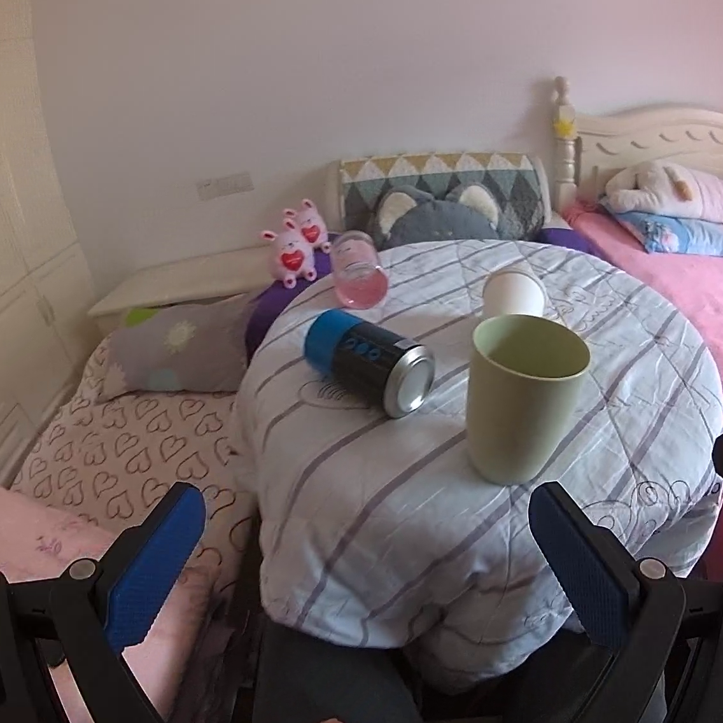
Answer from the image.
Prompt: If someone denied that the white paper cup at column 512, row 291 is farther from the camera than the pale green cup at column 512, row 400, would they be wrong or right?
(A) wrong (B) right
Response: A

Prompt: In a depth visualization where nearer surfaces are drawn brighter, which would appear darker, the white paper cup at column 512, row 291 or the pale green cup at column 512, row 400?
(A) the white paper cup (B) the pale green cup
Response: A

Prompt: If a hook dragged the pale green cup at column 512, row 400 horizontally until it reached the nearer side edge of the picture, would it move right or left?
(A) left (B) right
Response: B

